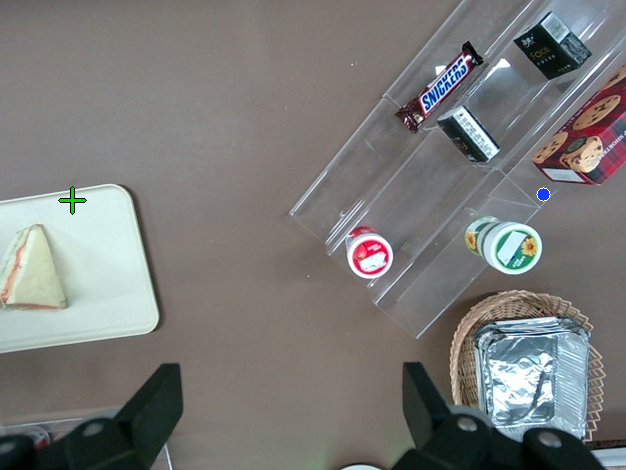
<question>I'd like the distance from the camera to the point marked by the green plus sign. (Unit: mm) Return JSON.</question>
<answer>{"answer_mm": 607}</answer>
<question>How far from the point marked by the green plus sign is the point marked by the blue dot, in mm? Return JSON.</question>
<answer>{"answer_mm": 706}</answer>
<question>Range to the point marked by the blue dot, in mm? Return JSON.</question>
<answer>{"answer_mm": 563}</answer>
